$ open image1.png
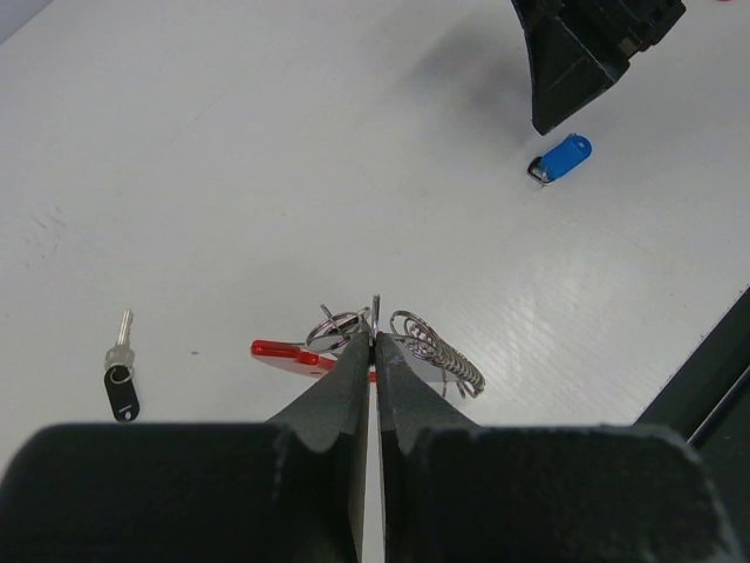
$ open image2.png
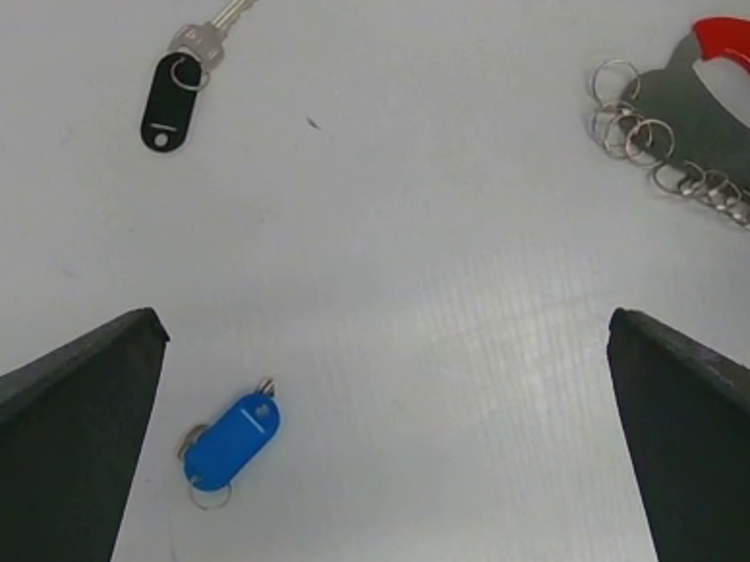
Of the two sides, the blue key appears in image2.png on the left.
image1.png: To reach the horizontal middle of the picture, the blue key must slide left.
